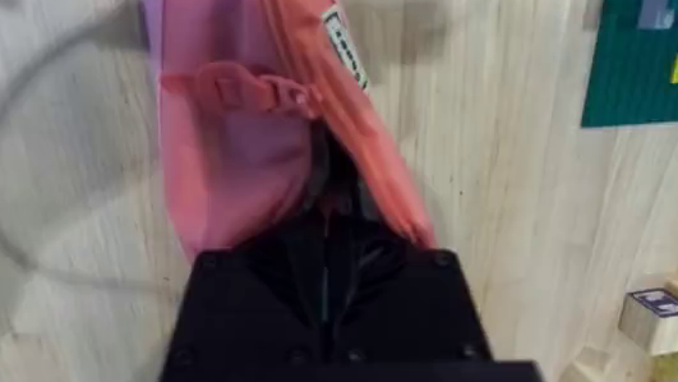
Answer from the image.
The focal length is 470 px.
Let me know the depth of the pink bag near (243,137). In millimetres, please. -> 189 millimetres.
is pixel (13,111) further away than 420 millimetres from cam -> No.
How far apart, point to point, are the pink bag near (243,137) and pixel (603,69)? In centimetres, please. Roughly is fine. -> 20 centimetres.
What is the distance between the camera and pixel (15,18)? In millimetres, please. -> 196 millimetres.
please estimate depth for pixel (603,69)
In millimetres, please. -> 264 millimetres.
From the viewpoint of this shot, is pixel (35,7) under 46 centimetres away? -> Yes.
